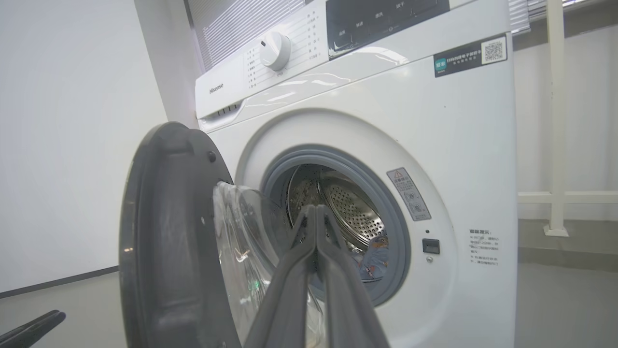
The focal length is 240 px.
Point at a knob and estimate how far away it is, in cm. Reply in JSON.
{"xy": [275, 50], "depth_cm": 37.7}
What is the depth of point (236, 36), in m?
1.47
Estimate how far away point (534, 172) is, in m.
0.85
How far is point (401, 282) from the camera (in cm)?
37.7
